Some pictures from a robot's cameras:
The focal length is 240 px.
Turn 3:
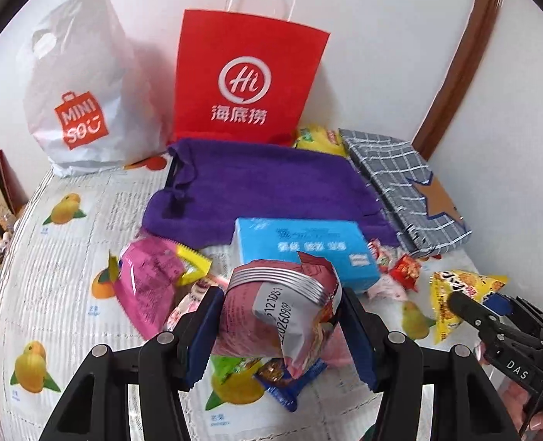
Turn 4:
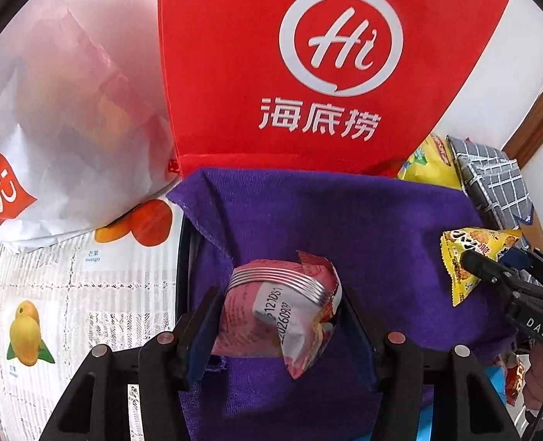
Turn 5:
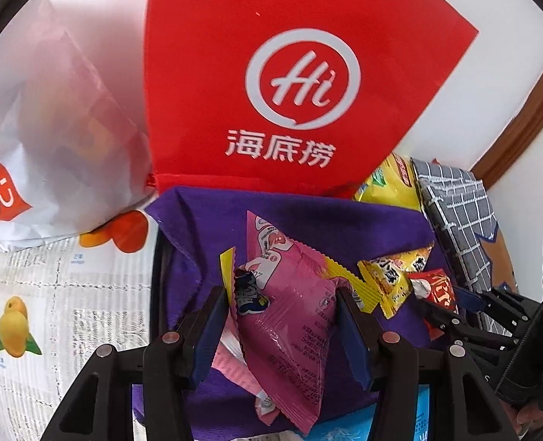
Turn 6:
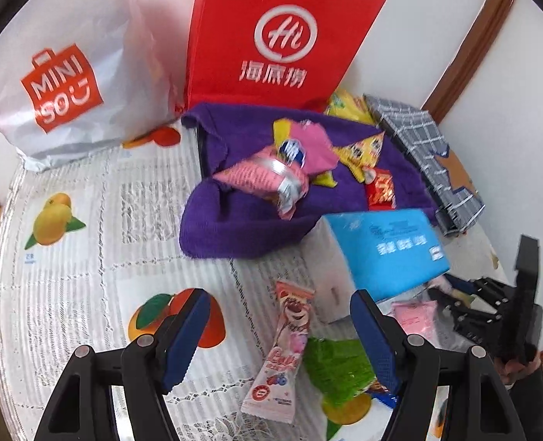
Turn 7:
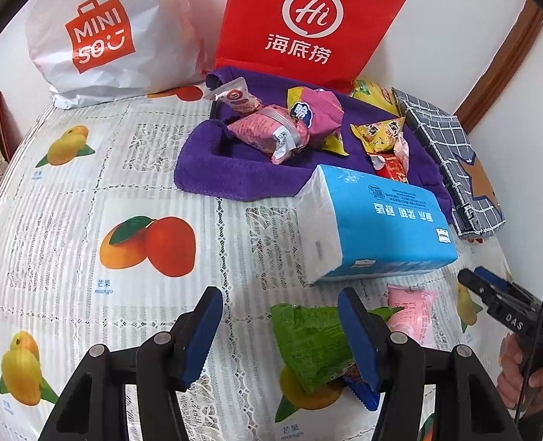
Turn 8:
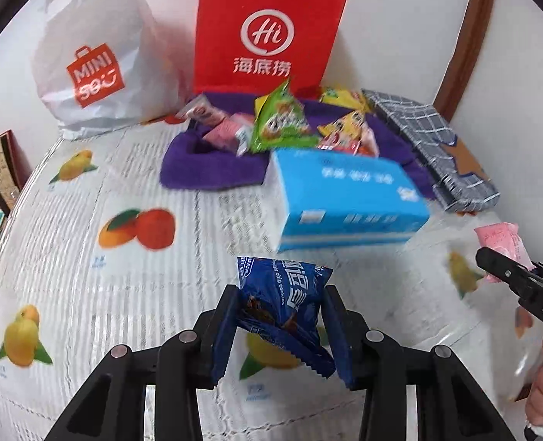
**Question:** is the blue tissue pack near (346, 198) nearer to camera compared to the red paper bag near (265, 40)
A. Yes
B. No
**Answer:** A

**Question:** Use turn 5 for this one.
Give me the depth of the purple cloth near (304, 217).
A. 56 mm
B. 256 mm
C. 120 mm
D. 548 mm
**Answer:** B

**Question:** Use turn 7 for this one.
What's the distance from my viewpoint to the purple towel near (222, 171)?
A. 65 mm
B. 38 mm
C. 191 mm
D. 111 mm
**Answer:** C

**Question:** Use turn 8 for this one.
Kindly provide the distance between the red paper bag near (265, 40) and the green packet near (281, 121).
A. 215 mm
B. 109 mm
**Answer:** A

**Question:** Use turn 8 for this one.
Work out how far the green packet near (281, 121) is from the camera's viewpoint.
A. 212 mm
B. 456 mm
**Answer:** A

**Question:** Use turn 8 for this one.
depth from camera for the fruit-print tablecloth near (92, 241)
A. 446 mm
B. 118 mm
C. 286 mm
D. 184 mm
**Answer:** D

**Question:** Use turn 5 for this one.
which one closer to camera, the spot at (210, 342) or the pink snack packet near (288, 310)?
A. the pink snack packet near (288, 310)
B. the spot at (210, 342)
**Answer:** B

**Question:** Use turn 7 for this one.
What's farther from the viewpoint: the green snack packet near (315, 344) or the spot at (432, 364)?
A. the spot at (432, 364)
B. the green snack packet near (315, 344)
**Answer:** B

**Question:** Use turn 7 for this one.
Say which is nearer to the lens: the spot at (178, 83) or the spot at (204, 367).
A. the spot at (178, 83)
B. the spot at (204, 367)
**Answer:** B

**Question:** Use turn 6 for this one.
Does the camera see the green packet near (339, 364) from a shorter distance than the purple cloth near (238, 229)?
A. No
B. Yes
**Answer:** B

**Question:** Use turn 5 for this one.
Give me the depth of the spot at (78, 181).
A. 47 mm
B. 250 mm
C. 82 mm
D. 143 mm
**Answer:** D

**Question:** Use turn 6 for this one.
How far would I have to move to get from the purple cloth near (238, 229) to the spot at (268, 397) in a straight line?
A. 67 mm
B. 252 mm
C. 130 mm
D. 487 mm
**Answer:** C

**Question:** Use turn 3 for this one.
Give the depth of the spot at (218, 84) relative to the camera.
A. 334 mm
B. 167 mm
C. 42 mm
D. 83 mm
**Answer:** A

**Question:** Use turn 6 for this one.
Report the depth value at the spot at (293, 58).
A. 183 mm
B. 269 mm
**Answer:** B

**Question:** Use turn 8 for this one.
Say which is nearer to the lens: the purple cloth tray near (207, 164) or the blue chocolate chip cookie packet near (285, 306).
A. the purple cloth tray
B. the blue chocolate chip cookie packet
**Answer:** B

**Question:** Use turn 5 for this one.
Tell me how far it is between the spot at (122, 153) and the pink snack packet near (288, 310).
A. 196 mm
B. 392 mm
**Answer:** A

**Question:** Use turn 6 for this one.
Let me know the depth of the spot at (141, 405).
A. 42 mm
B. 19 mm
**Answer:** A

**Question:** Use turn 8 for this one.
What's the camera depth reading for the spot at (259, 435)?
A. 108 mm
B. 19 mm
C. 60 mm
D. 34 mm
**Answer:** A

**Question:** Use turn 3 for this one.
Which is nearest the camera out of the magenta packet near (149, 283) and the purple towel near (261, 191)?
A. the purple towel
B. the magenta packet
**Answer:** B

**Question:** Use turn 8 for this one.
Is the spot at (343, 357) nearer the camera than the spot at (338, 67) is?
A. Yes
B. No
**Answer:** A

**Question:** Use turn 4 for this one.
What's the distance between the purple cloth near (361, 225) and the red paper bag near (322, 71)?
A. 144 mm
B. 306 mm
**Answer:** A

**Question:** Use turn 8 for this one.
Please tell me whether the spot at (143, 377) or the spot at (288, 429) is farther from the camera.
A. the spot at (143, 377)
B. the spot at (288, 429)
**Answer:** B

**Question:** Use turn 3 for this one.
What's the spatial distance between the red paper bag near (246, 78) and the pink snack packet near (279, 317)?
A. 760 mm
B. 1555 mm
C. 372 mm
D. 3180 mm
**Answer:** C

